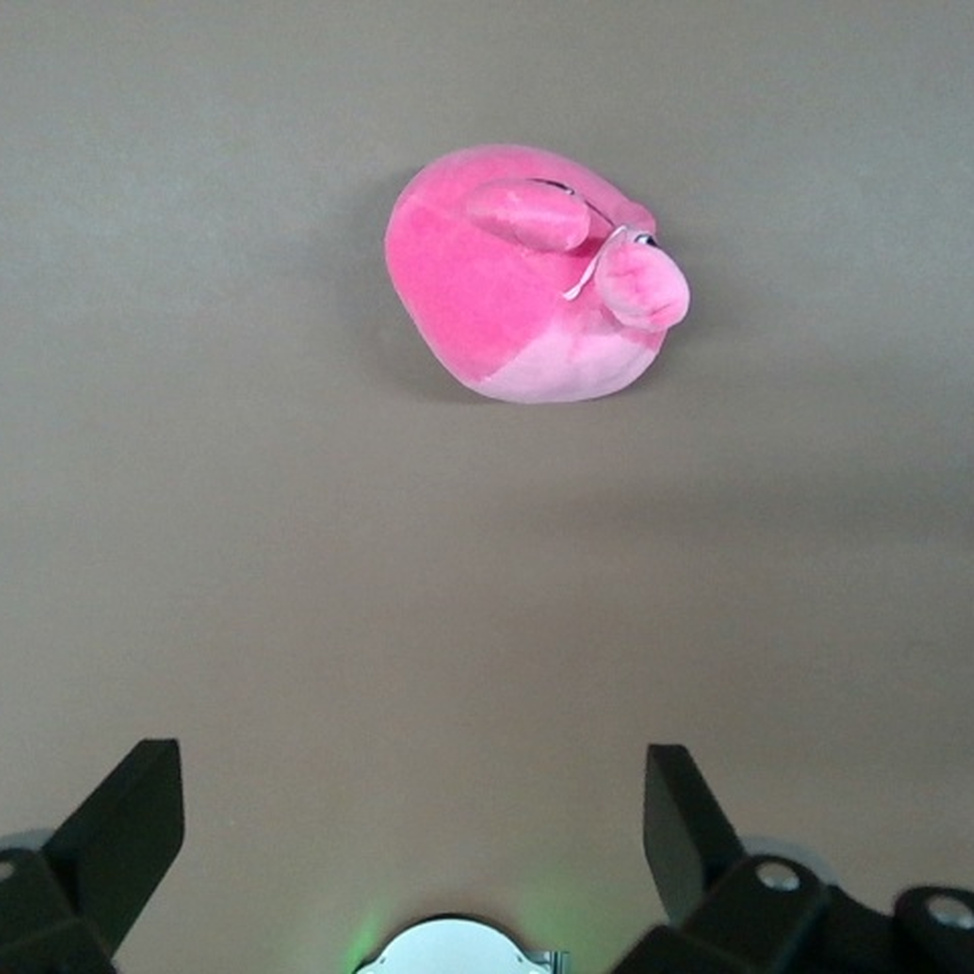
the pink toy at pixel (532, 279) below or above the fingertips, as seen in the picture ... Above.
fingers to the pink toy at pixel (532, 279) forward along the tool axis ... 27.1 cm.
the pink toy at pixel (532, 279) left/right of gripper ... Right.
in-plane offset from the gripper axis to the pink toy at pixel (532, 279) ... Right 4.6 cm, up 15.5 cm.
